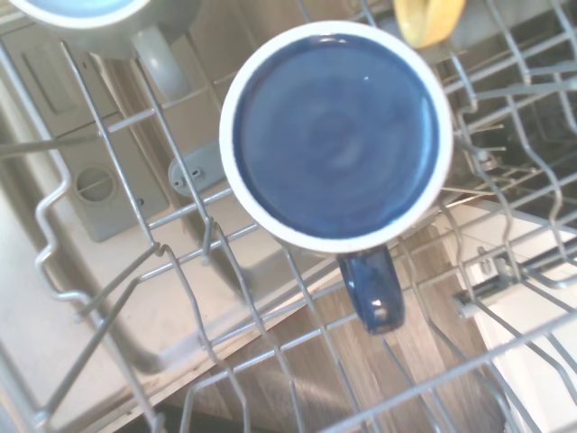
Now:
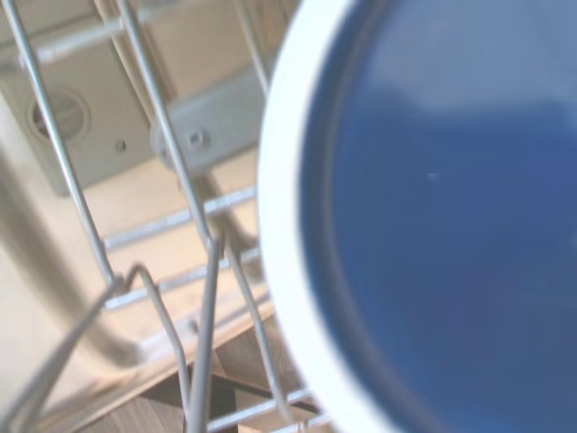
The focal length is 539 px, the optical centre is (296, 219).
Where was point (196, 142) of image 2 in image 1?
[196, 174]
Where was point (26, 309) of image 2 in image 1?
[74, 329]
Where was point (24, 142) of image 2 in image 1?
[70, 204]
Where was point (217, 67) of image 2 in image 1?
[206, 141]
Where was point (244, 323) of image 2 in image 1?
[241, 336]
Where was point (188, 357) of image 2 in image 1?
[198, 366]
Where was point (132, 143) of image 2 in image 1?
[147, 198]
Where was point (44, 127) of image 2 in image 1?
[84, 192]
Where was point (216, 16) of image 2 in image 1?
[203, 106]
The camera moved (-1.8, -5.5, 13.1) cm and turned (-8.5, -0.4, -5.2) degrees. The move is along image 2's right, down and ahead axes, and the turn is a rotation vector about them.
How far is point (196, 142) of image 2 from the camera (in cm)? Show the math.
Same point in image 1: (196, 174)
Lens distortion: small
Corrected for the turn = (196, 174) rotated by (8.5, 0.4, 5.2) degrees = (206, 83)
Shift in y = 83 - 142 = -59 px
Pixels from centre = 83 - 219 = -136 px
Depth = (focal length * move down - pixels from centre * move ahead) / shift = (539 * (-5.5) - (-136) * 13.1) / (-59) = (-2964.5 - (-1781.6)) / (-59) = -1182.9 / (-59) = 20.0 cm
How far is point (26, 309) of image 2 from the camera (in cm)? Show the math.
Same point in image 1: (74, 329)
Lens distortion: small
Corrected for the turn = (74, 329) rotated by (8.5, 0.4, 5.2) degrees = (77, 228)
Shift in y = 228 - 309 = -81 px
Pixels from centre = 228 - 219 = 9 px
Depth = (focal length * move down - pixels from centre * move ahead) / shift = (539 * (-5.5) - 9 * 13.1) / (-81) = (-2964.5 - 117.9) / (-81) = -3082.4 / (-81) = 38.1 cm
